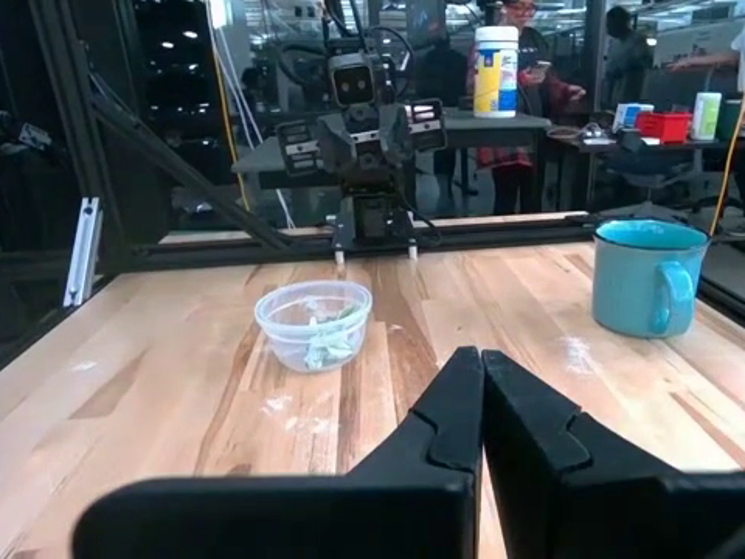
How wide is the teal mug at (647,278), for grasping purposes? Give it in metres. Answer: Around 0.098 m.
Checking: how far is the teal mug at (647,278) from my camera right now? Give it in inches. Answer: Around 18.4 in.
